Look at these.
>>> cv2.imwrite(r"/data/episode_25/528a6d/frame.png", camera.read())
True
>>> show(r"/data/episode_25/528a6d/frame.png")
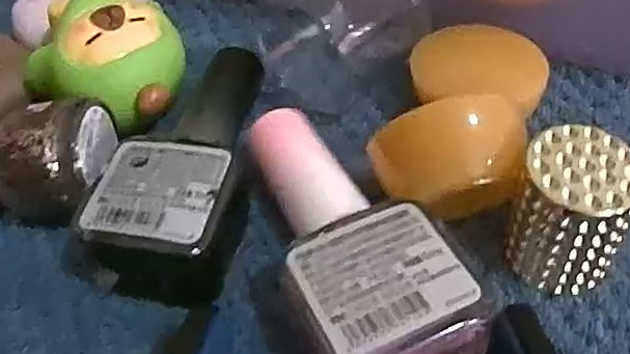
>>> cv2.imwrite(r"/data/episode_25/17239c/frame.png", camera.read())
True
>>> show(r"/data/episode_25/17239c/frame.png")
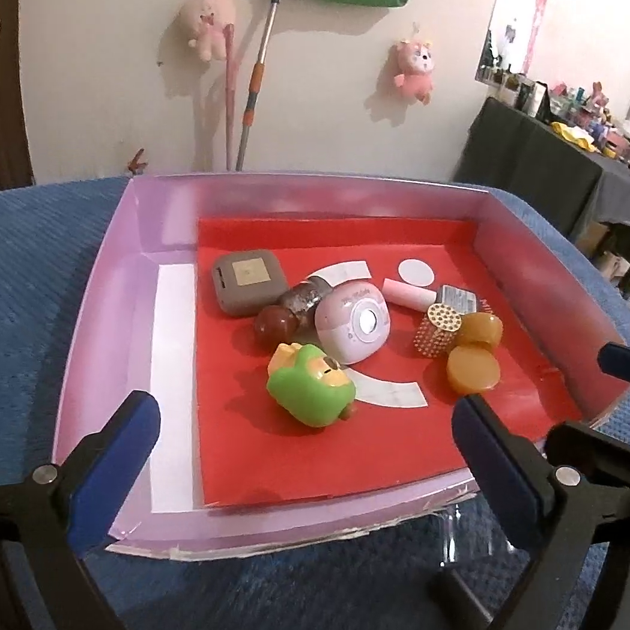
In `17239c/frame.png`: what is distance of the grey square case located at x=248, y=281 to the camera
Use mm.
242
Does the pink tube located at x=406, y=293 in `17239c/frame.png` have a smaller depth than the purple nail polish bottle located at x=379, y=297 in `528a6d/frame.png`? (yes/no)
No
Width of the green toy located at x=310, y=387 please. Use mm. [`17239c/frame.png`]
47
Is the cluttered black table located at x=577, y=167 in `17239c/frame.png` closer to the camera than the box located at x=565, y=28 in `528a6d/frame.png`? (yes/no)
No
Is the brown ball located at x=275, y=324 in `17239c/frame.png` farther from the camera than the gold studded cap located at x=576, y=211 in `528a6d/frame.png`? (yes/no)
Yes
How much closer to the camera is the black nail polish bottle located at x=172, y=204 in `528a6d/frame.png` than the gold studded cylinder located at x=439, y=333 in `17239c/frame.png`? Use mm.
96
